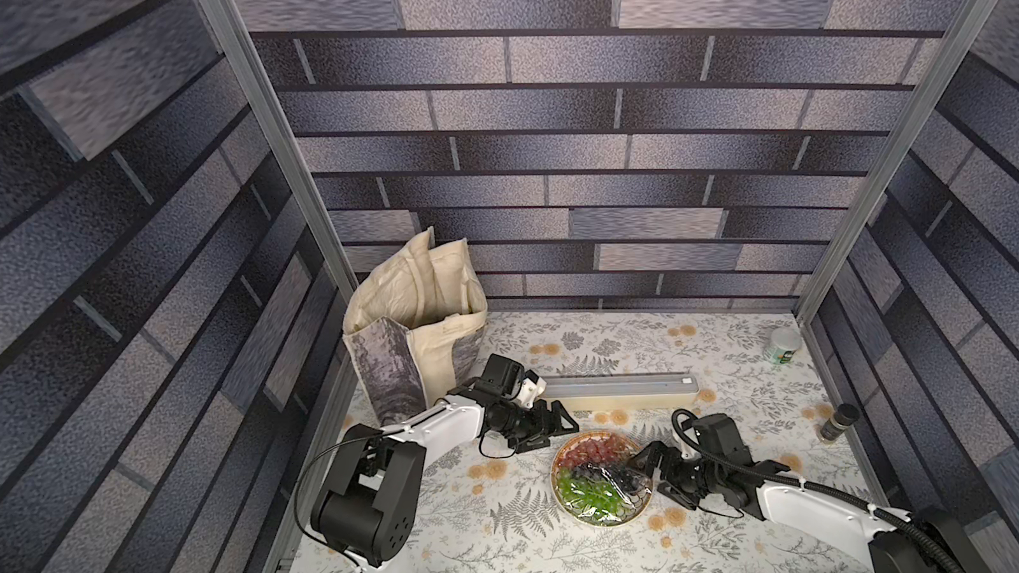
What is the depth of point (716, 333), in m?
1.194
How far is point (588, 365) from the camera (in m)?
1.132
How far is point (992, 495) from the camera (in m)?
0.721
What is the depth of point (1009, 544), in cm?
69.6
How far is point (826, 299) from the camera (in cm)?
119.8
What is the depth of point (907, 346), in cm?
90.2
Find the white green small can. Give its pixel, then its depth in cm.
(784, 342), 108.5 cm
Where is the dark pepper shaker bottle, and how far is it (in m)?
(847, 413), 0.918 m
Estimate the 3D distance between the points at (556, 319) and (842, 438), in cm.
71.4
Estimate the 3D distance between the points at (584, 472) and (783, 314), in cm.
73.8
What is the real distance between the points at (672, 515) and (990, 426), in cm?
52.7
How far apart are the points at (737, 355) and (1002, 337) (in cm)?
50.6
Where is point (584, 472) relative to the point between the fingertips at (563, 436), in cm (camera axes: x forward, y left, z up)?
-1.5, -4.1, -6.8
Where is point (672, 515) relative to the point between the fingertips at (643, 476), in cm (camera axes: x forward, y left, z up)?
0.8, -5.7, -7.7
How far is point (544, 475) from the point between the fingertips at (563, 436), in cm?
9.9
